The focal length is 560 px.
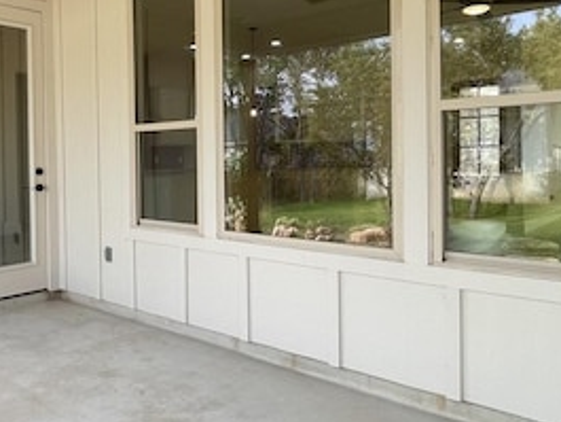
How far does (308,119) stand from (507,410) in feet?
5.76

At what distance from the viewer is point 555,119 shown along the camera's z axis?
2723 mm

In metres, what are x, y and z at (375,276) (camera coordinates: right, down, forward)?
(0.45, 0.32, 3.16)

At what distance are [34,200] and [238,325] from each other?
2.21 metres

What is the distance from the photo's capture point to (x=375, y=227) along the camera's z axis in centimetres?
325

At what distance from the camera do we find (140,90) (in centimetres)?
414

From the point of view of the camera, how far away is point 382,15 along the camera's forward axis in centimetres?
308

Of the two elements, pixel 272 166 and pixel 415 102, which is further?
pixel 272 166

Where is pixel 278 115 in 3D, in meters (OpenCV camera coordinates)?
(-0.05, -0.61, 3.59)

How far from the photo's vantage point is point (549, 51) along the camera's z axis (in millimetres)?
2700

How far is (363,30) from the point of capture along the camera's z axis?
125 inches

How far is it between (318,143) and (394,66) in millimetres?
657

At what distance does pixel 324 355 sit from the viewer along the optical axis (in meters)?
3.36

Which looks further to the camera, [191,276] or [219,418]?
[191,276]

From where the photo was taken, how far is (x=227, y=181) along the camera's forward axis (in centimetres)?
380

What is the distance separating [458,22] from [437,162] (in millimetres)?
678

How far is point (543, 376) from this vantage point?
277cm

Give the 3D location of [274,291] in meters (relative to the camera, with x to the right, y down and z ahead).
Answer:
(-0.08, 0.47, 3.55)

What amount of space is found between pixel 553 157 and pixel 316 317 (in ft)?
4.71

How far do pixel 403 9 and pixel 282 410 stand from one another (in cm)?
208

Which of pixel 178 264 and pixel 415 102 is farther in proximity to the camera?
pixel 178 264
